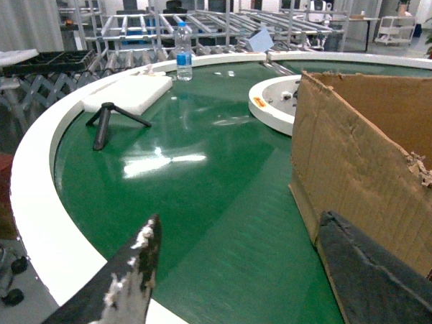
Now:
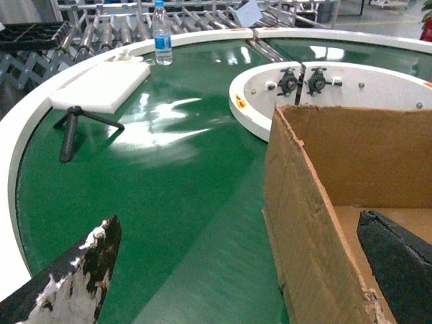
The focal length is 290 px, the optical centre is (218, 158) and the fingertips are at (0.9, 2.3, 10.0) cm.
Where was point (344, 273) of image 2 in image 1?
[385, 157]
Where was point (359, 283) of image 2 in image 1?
[401, 154]
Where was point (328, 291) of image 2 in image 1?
[368, 191]
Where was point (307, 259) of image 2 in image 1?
[344, 183]
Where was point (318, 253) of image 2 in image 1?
[355, 168]
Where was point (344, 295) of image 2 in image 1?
[386, 177]
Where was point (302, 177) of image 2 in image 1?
[334, 114]
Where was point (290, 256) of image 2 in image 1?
[324, 197]
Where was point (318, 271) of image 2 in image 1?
[356, 184]
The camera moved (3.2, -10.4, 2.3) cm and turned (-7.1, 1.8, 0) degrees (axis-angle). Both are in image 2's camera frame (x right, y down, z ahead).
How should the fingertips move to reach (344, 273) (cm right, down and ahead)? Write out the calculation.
In image 1: (385, 157)
Lens distortion: small
With the camera's turn undone = (385, 157) rotated by (7.1, -1.8, 0) degrees = (374, 121)
Disparity in y = 121 - 273 = -152 px
Pixels from centre = 121 - 158 = -37 px
Depth = (focal length * move down - pixels from centre * move ahead) / disparity = (290 * (-10.4) - (-37) * 2.3) / (-152) = (-3016 - (-85.1)) / (-152) = -2930.9 / (-152) = 19.3 cm
Right of the camera = (x - centre x) * depth / focal length = (344 - 218) * 19.3 / 290 = 8.4 cm
Down from the camera = (y - centre y) * depth / focal length = (273 - 158) * 19.3 / 290 = 7.7 cm
From the fingertips = (right, down, depth) - fingertips = (8.4, 7.7, 19.3) - (0.9, 2.3, 10.0) = (7.5, 5.4, 9.3) cm
Between the fingers? no
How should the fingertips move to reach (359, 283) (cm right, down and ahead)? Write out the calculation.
In image 1: (401, 154)
Lens distortion: small
With the camera's turn undone = (401, 154) rotated by (7.1, -1.8, 0) degrees = (390, 118)
Disparity in y = 118 - 283 = -165 px
Pixels from centre = 118 - 158 = -40 px
Depth = (focal length * move down - pixels from centre * move ahead) / disparity = (290 * (-10.4) - (-40) * 2.3) / (-165) = (-3016 - (-92)) / (-165) = -2924 / (-165) = 17.7 cm
Right of the camera = (x - centre x) * depth / focal length = (359 - 218) * 17.7 / 290 = 8.6 cm
Down from the camera = (y - centre y) * depth / focal length = (283 - 158) * 17.7 / 290 = 7.6 cm
From the fingertips = (right, down, depth) - fingertips = (8.6, 7.6, 17.7) - (0.9, 2.3, 10.0) = (7.7, 5.3, 7.7) cm
Between the fingers? no
